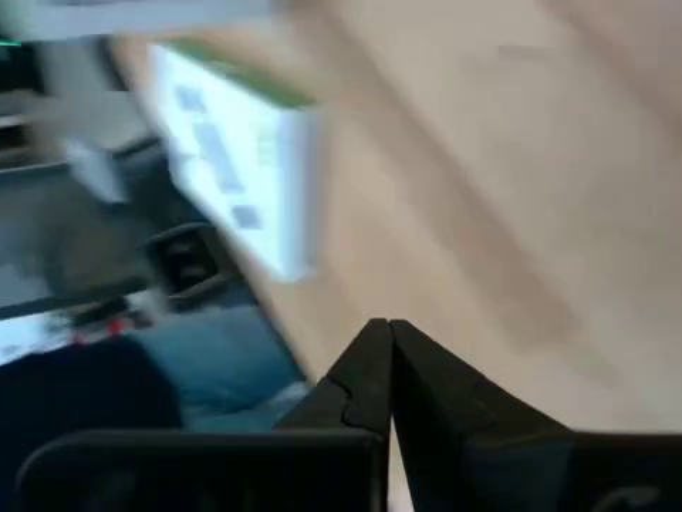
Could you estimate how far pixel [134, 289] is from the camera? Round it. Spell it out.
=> One hundred forty centimetres.
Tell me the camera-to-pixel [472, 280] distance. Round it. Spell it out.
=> Fifteen centimetres.
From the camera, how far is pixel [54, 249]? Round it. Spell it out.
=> One hundred seventeen centimetres.
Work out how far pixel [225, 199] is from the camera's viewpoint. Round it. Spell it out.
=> Twenty-four centimetres.
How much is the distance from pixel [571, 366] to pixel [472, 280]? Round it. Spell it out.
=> Four centimetres.
